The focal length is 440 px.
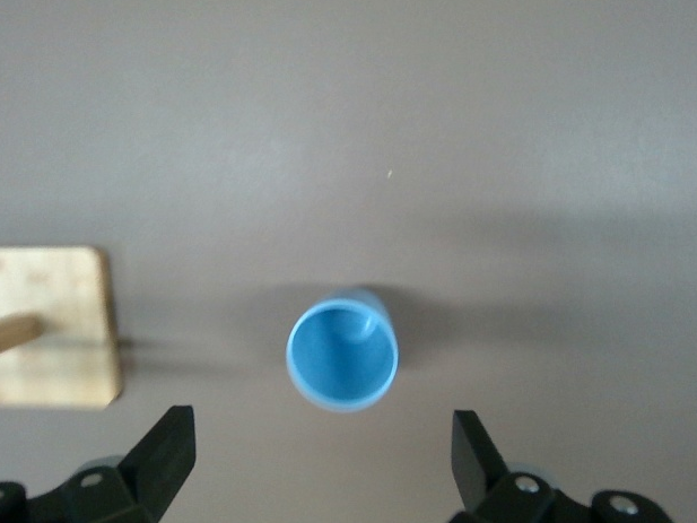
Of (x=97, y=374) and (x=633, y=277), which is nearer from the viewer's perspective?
(x=633, y=277)

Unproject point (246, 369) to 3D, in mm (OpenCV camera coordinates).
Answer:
(-99, 106, 427)

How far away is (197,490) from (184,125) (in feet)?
1.202

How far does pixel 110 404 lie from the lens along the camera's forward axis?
44.4cm

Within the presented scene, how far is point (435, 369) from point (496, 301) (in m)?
0.086

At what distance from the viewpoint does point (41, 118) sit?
1.326 feet

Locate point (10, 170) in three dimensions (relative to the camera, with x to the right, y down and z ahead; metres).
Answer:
(-0.319, -0.087, 0.414)

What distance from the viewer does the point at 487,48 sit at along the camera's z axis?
36.6 centimetres

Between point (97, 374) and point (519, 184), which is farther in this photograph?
point (97, 374)

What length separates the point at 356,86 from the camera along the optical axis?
1.241ft

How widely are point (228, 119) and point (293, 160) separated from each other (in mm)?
68

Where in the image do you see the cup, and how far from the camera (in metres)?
[342,354], 0.393 metres

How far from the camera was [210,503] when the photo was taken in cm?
45.3

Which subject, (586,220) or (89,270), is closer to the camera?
(586,220)

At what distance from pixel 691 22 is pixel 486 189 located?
0.204m

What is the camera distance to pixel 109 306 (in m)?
0.427

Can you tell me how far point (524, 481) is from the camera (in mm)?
105

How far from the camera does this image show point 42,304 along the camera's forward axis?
1.388 feet
